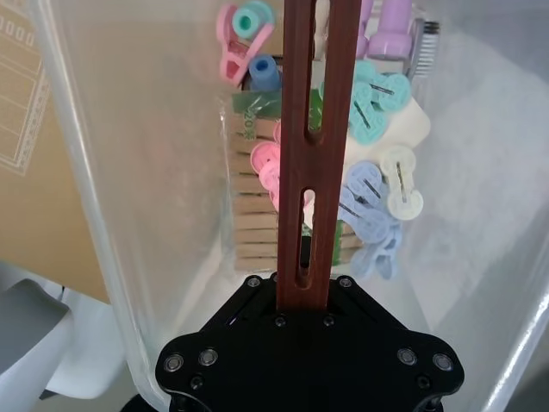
more distant: the point at (254,351) or the point at (52,149):
the point at (52,149)
the point at (52,149) to the point at (45,291) straight line:
23.9 cm
depth offset the point at (45,291) relative to the point at (204,382):
38.9 cm
depth reading for the point at (197,394):
9.8 cm
Euclidean distance the point at (197,394) to the point at (287,356):
3.0 cm
distance from camera to the point at (269,388):
10.0 cm
